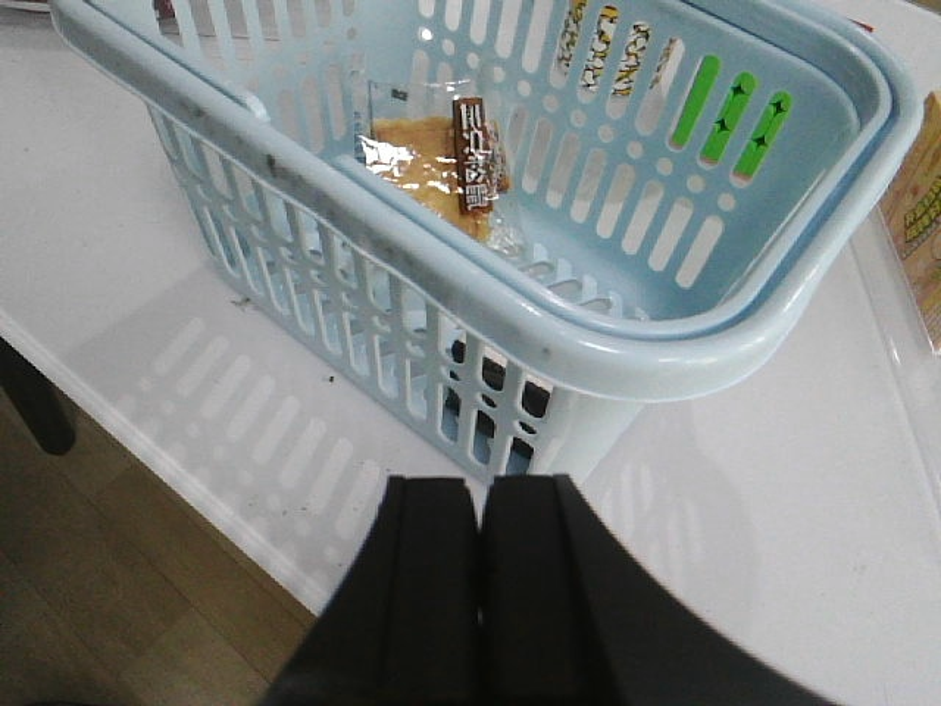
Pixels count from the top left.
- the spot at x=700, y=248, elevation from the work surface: 4.8 centimetres
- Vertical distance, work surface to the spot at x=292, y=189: 17.6 centimetres
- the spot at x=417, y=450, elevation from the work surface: 0.0 centimetres
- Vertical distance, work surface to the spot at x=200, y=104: 18.5 centimetres
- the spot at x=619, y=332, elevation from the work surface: 18.8 centimetres
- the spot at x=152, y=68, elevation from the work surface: 18.5 centimetres
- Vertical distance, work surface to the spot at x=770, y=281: 18.7 centimetres
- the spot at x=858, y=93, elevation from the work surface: 17.5 centimetres
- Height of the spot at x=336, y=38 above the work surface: 9.2 centimetres
